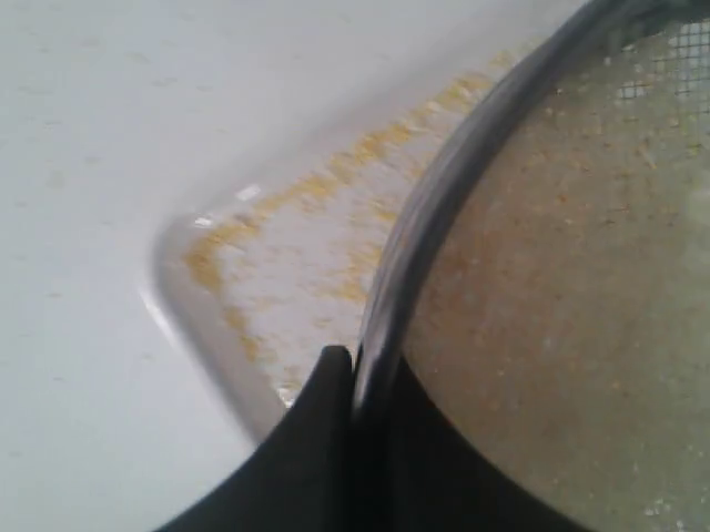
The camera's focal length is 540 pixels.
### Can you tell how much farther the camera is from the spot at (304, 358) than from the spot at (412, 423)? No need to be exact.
15 centimetres.

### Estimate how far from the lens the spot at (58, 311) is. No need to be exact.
23 centimetres.

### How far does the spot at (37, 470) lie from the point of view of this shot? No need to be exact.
23 centimetres.

